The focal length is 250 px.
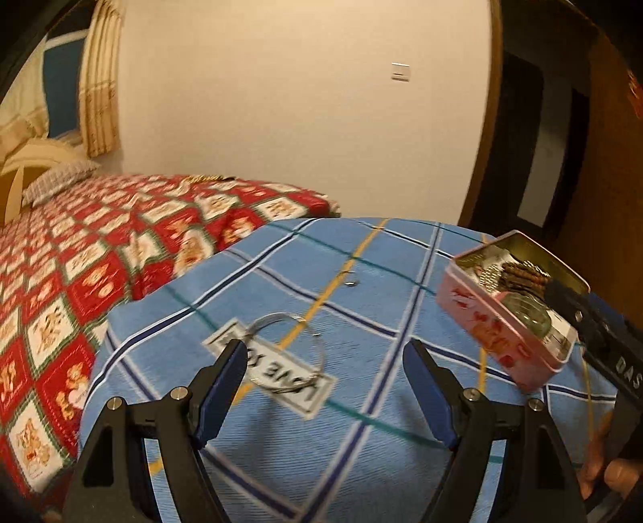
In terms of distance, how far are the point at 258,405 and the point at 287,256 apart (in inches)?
6.35

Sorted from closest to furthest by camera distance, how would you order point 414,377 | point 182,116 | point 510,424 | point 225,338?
point 510,424, point 414,377, point 225,338, point 182,116

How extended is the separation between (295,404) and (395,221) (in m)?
0.295

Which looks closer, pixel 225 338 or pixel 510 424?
pixel 510 424

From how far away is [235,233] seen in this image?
0.334 metres

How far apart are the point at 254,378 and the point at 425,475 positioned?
13.2cm

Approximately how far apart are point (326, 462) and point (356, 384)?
0.061 meters

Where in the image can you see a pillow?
(56,181)

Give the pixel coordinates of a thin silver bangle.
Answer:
[321,354]

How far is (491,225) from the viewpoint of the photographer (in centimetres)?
217.8

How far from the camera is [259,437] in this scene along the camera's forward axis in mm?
122

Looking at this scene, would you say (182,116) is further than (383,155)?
Yes

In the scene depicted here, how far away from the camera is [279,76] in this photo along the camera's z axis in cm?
105.0

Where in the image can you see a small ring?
(351, 282)

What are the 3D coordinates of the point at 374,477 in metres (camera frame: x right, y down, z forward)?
(0.029, 0.116, 0.107)

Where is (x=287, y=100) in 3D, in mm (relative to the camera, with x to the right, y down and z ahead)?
(-208, -999, 1132)

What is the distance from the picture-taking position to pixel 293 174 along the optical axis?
140.2cm

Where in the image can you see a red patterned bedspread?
(100, 274)

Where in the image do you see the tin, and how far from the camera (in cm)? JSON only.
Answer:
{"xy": [494, 326], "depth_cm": 17.5}

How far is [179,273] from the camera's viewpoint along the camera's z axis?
0.805 feet

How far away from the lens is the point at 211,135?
1.396m

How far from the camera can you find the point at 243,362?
107 mm
